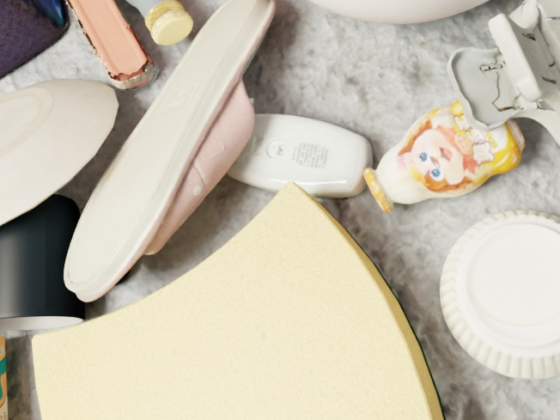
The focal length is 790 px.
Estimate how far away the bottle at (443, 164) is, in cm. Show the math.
Opposite edges: (374, 198), (515, 122)
Actual span parallel to the image plane ~ 11.2 cm
Span in pixels = sqrt((515 - 374)**2 + (198 - 122)**2) = 160 px
Distance = focal length * actual span / span in pixels = 790 * 11.2 / 160 = 55.3 cm
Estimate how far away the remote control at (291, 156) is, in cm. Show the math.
Opposite edges: (245, 146), (373, 164)
Actual span parallel to the image plane ~ 9.8 cm
Span in pixels = sqrt((373 - 245)**2 + (164 - 146)**2) = 129 px
Distance = focal length * actual span / span in pixels = 790 * 9.8 / 129 = 60.0 cm
